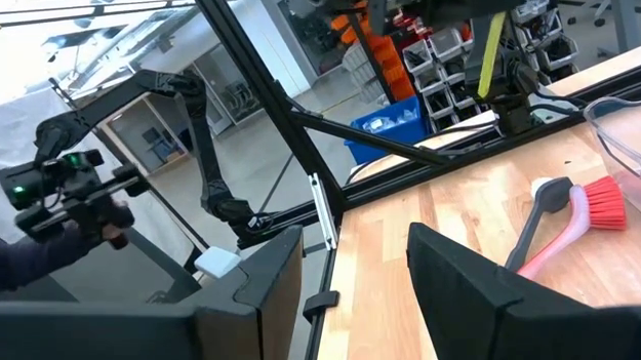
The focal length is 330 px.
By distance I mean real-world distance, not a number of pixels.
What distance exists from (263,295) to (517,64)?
58.4 cm

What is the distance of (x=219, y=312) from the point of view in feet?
0.14

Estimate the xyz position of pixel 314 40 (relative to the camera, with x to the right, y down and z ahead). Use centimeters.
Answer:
(-9.6, -217.7, 515.0)

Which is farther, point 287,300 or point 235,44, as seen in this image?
point 235,44

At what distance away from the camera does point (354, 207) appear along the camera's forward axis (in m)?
0.68

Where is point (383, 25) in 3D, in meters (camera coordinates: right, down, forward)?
(0.057, -0.141, 0.301)

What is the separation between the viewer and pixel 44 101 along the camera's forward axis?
2029 millimetres

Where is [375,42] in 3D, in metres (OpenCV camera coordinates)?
(0.404, -1.002, 2.405)

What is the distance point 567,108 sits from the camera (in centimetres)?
54.2

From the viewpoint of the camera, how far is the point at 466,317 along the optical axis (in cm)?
7.0

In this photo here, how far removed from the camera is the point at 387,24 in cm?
30.4

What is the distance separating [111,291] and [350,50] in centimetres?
221.2

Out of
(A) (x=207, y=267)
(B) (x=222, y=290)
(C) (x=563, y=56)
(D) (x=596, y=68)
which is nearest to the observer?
(B) (x=222, y=290)

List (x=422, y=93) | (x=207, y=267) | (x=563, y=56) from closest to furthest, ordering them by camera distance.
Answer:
1. (x=207, y=267)
2. (x=563, y=56)
3. (x=422, y=93)

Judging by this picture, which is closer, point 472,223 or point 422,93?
point 472,223

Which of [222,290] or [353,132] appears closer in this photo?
[222,290]

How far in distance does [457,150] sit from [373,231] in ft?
0.72

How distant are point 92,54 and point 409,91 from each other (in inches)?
168.61

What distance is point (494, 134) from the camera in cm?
62.1

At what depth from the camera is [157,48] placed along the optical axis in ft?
16.00

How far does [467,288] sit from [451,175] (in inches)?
22.43

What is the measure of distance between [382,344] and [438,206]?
24.9 cm

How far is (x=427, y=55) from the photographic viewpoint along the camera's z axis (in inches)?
86.36
